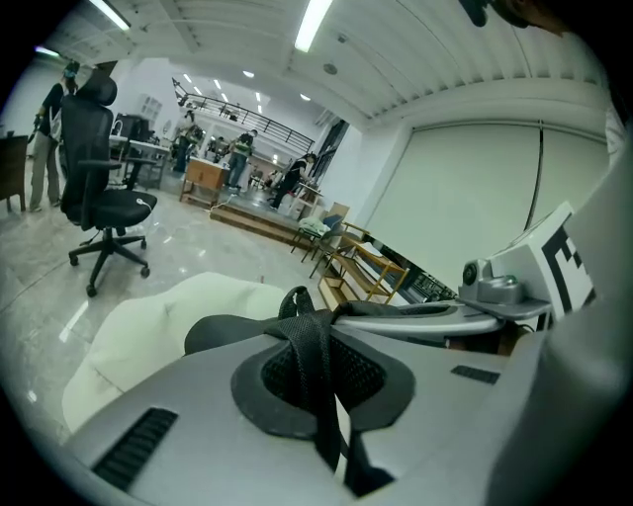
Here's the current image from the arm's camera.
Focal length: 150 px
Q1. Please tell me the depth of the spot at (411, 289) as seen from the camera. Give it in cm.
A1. approx. 149.1 cm

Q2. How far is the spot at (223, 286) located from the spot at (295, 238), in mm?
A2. approx. 2130 mm

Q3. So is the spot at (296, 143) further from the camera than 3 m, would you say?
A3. yes

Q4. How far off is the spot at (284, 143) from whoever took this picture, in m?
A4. approx. 5.201 m

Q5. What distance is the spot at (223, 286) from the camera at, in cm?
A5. approx. 39.6 cm

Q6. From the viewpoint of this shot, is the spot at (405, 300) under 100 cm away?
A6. no

